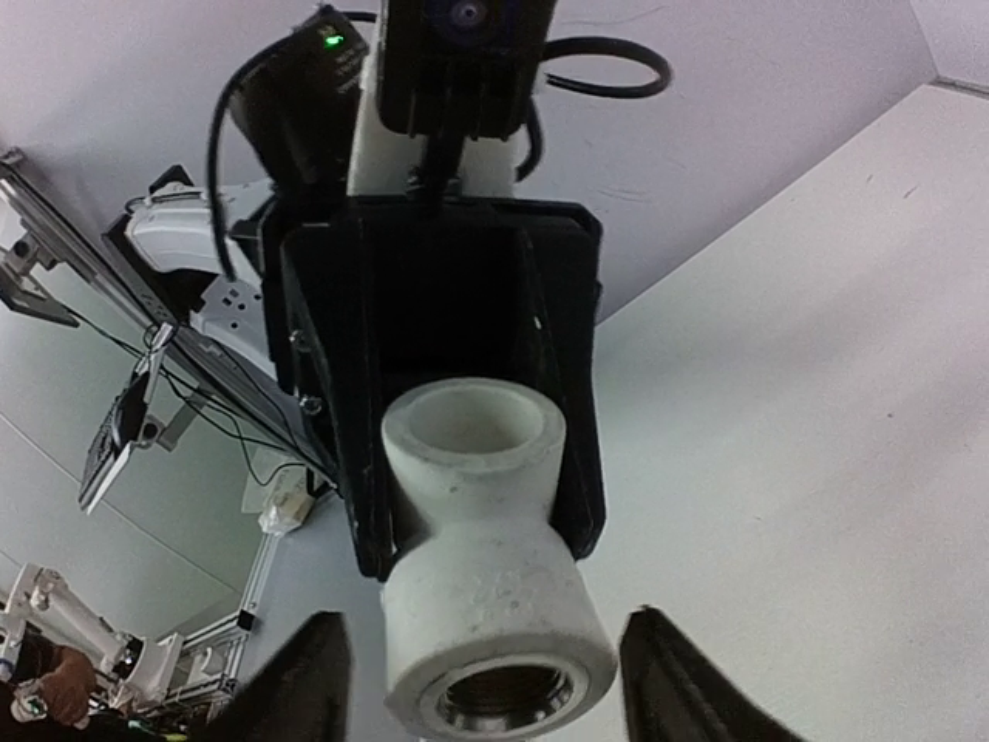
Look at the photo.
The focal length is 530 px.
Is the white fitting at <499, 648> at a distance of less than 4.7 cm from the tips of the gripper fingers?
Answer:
Yes.
